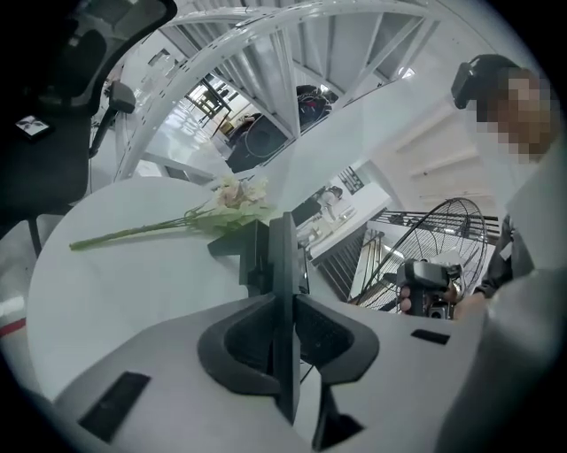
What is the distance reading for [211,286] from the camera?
0.148 meters

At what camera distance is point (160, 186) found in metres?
0.164

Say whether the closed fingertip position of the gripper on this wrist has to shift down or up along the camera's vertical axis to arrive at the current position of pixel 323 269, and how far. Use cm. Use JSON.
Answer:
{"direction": "down", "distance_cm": 78.4}

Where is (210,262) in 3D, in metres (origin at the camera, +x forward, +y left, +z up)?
(0.171, 0.102, -0.049)

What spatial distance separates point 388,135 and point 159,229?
86.9 cm

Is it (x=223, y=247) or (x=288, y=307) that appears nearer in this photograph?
(x=288, y=307)

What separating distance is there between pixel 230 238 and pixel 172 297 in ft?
0.297

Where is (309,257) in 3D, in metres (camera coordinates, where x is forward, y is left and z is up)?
(2.527, -0.512, -0.579)

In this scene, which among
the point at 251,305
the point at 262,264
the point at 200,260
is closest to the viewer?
the point at 251,305

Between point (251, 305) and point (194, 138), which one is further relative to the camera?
point (194, 138)

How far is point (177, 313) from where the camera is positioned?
0.093 m

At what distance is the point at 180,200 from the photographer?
0.186 meters

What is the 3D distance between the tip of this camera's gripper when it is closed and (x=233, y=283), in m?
0.111

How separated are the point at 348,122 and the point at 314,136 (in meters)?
0.184

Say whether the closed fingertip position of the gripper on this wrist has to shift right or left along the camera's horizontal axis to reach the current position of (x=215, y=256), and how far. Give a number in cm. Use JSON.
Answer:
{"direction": "left", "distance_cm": 10.6}

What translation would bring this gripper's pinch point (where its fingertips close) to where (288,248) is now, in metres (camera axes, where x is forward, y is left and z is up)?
(0.002, 0.004, 0.036)

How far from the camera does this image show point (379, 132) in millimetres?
476

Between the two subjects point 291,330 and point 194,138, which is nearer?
point 291,330

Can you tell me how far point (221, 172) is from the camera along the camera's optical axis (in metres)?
0.596

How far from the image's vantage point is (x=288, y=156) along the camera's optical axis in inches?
21.63

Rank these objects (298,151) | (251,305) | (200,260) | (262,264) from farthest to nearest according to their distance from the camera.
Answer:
(298,151) > (200,260) > (262,264) > (251,305)

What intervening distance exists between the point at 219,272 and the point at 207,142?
91.5 cm

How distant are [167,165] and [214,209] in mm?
304

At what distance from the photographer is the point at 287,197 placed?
58.6 cm

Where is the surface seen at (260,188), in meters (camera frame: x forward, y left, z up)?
(0.265, 0.045, 0.078)

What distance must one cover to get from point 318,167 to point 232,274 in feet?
1.770

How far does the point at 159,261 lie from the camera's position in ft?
0.362
